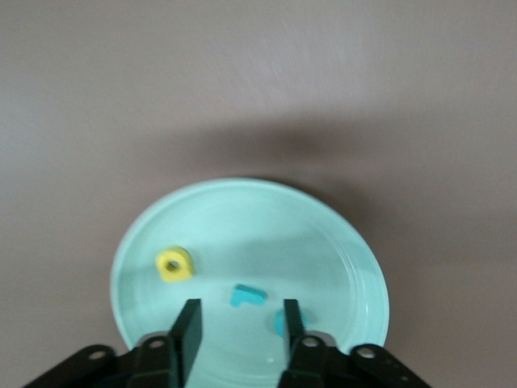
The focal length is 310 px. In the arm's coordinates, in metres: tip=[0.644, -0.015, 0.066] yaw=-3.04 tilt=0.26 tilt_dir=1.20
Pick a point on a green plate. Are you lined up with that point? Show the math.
Green plate: pixel (261, 234)
Going straight down, the gripper lands at: (257, 253)
Offset right in the picture: about 0.003 m
Offset up in the picture: about 0.015 m
Picture right, in the arm's axes = (cos(yaw), sin(yaw)) = (cos(-3.04), sin(-3.04)) = (-0.995, -0.101)
Picture up, in the arm's axes = (-sin(yaw), cos(yaw)) = (0.101, -0.995)
Move = offset right * picture right + offset up * picture up = 0.003 * (-0.995, -0.101) + 0.015 * (0.101, -0.995) = (-0.001, -0.015) m
Goal = tip + move = (0.644, -0.015) + (-0.001, -0.015) = (0.643, -0.030) m
Length of the move = sqrt((-0.001)^2 + (-0.015)^2) = 0.015 m
Lined up (within 0.02 m)? 0.015 < 0.02, so yes
